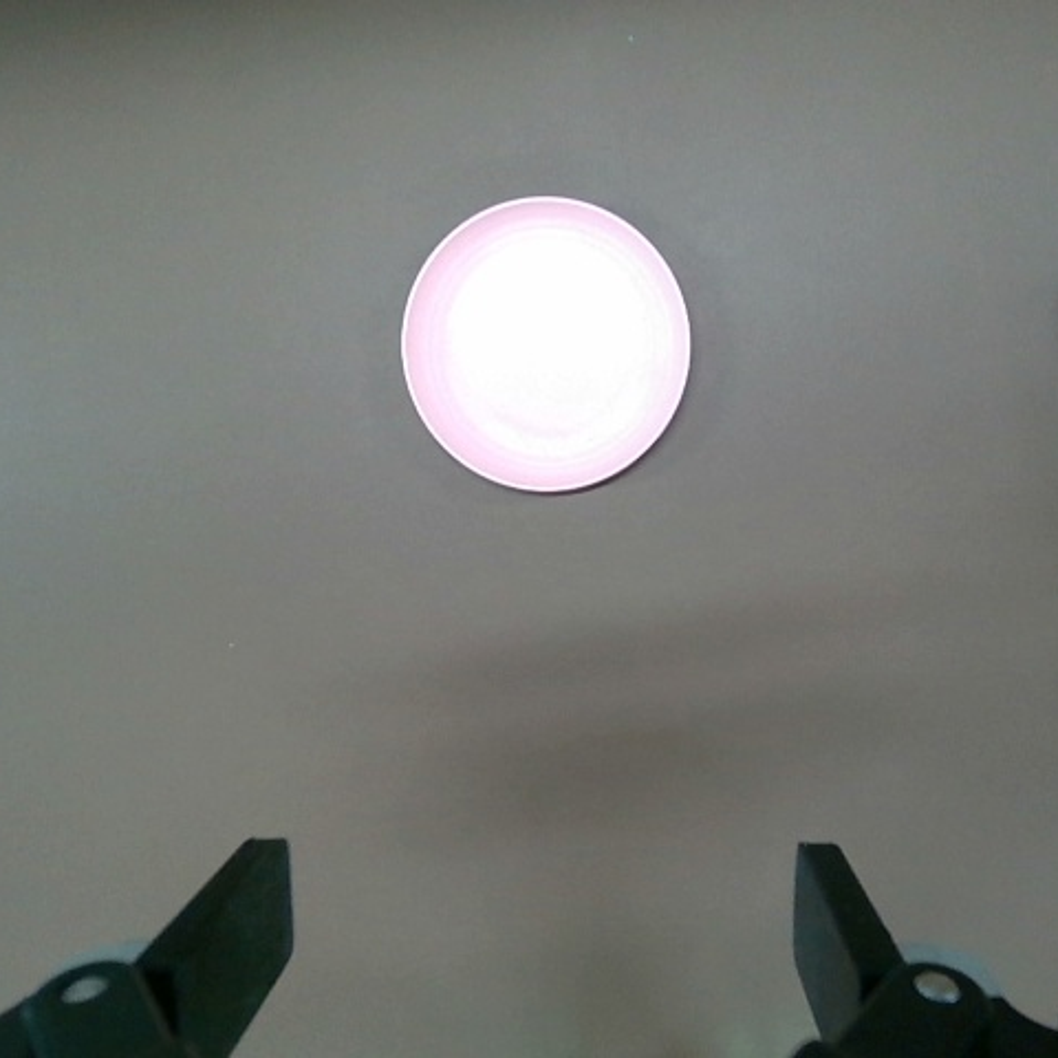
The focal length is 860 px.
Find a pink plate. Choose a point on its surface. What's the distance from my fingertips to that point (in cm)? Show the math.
Where the fingertips would meet: pixel (546, 861), depth: about 16.4 cm
Pink plate: pixel (545, 331), depth: about 59.5 cm
Forward = object depth - fingertip depth = 59.5 - 16.4 = 43.1 cm
Right of the fingertips: about -2.7 cm
Down from the fingertips: about -20.6 cm
Straight-line distance = sqrt(forward^2 + right^2 + down^2) = sqrt(43.1^2 + (-2.7)^2 + (-20.6)^2) = 47.8 cm
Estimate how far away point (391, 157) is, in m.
0.592
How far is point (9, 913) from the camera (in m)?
0.678
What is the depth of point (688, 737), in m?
0.640
